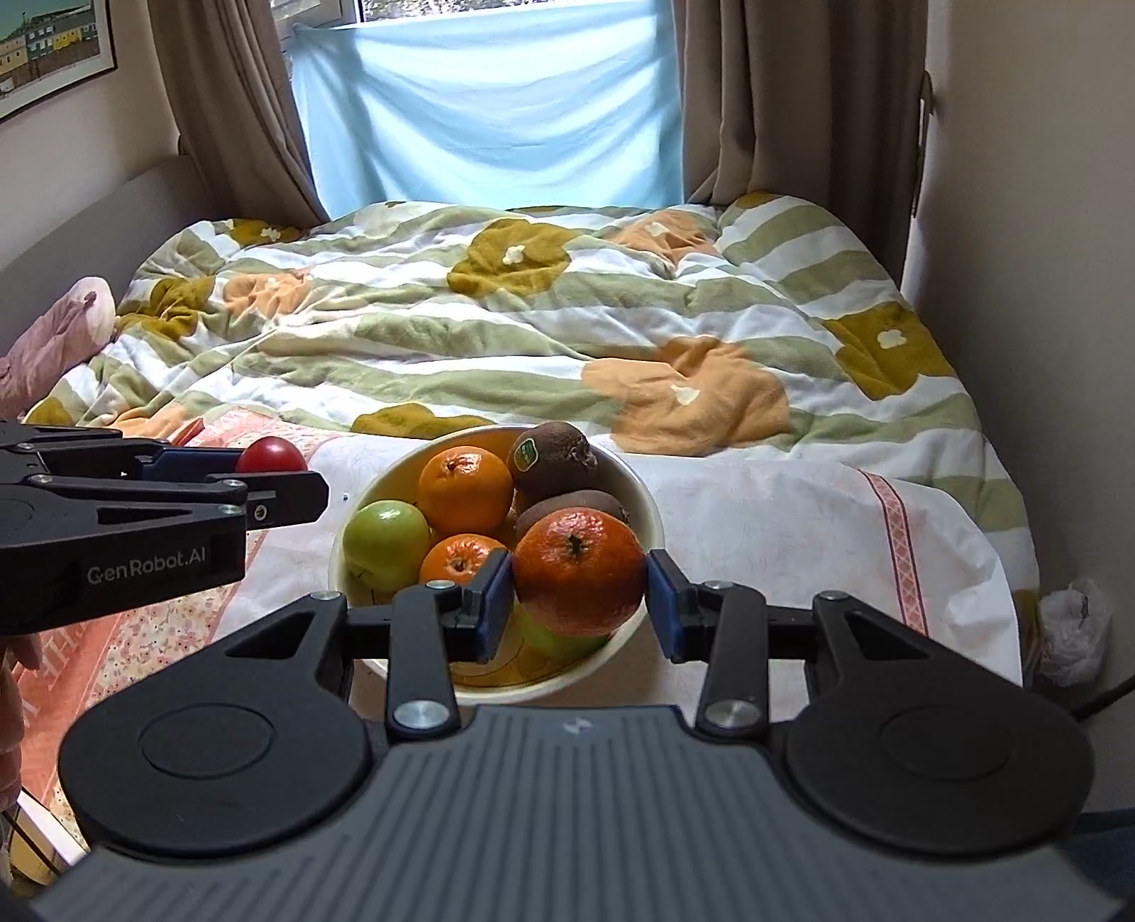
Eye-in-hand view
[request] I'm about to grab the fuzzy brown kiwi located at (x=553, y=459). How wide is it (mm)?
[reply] 53
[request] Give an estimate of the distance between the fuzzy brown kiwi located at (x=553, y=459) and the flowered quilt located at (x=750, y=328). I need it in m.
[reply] 0.556
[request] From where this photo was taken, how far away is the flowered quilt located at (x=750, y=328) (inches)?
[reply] 29.9
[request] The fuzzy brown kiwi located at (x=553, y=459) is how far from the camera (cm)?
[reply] 31.5
